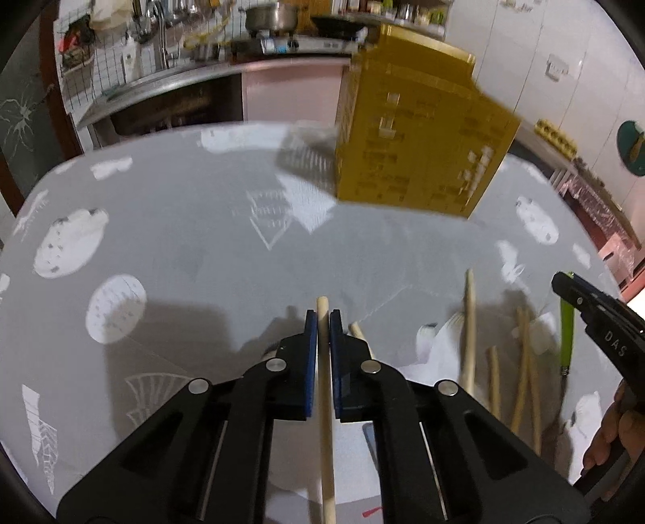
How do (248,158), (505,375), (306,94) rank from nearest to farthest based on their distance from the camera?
(505,375), (248,158), (306,94)

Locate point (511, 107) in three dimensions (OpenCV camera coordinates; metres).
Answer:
(1.251, -0.987, 1.061)

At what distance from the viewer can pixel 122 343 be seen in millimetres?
122

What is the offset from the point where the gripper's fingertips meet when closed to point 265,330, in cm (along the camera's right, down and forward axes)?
(-3.5, 1.1, 1.6)

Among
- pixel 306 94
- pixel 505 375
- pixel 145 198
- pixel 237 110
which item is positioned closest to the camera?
pixel 505 375

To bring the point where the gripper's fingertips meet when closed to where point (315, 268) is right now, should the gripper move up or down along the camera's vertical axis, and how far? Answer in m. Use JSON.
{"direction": "up", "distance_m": 0.027}

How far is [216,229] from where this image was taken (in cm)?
18.8

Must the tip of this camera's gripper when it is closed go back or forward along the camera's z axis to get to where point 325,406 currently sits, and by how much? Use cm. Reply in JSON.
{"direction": "back", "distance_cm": 3.0}

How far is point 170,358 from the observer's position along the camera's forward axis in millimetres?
125

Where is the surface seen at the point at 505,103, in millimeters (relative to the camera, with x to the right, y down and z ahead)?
(1221, -1024, 1080)

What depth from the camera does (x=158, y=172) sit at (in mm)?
226

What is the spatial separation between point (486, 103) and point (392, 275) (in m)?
0.16

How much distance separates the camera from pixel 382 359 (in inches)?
5.64

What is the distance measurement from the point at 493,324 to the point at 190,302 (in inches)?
9.08

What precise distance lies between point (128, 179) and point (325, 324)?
280 millimetres

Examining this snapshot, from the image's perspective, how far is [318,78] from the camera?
0.95 metres

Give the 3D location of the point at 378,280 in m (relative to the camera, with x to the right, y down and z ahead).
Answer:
(0.041, 0.017, 0.178)

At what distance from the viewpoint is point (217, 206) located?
0.667 feet

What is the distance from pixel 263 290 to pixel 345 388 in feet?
0.35

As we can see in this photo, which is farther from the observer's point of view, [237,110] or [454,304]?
[237,110]

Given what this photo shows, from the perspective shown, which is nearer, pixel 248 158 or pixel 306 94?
pixel 248 158

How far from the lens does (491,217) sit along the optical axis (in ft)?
0.81

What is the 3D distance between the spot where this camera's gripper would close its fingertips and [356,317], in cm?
3.7

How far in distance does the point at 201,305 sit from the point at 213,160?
17.2 cm

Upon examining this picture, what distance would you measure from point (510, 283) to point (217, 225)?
275 mm

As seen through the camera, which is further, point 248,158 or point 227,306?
point 248,158

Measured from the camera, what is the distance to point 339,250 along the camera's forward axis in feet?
0.63
